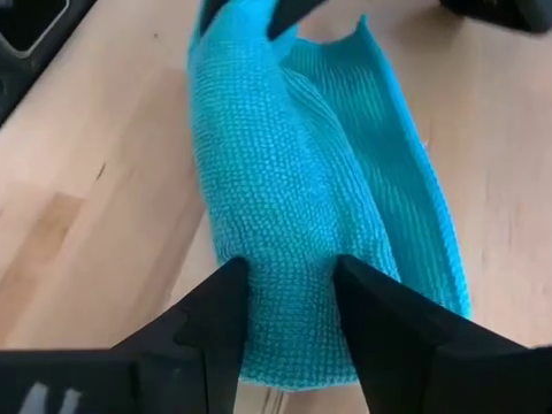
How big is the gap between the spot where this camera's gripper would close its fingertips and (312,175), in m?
0.030

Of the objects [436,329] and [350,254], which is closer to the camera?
[436,329]

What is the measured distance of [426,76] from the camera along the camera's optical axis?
163mm

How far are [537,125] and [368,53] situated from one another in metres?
0.075

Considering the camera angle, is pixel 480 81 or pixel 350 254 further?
pixel 480 81

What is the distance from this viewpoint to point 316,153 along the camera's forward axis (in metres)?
0.123

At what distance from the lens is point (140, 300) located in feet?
0.393

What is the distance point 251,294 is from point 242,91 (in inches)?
2.54

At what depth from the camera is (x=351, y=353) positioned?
0.094 meters

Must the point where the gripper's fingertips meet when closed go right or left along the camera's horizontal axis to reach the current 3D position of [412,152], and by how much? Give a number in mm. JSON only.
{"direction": "right", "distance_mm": 41}

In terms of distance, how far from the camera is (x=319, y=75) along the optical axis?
144mm

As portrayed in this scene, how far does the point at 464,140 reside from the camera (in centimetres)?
14.9

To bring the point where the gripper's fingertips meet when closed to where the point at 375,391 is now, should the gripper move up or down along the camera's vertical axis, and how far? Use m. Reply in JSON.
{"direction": "down", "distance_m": 0.021}

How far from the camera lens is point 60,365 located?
3.4 centimetres

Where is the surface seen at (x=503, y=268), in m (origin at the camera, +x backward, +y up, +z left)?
(-0.127, -0.021, -0.076)

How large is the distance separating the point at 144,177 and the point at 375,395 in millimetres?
106

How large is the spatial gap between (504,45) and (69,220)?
0.199 meters

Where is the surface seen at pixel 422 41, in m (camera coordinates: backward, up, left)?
(-0.171, 0.075, -0.067)

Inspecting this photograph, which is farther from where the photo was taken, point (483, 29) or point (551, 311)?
point (483, 29)

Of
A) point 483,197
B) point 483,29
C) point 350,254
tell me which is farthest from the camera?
point 483,29

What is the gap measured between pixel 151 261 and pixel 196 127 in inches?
1.89

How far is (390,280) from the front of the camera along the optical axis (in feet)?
0.286

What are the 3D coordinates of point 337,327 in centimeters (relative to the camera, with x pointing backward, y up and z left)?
(-10.2, -3.3, -1.7)

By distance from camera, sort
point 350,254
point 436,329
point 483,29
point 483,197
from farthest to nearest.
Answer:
1. point 483,29
2. point 483,197
3. point 350,254
4. point 436,329

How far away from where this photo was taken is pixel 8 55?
145 millimetres

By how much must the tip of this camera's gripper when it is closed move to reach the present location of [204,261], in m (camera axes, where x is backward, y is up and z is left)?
(-0.016, 0.000, 0.031)
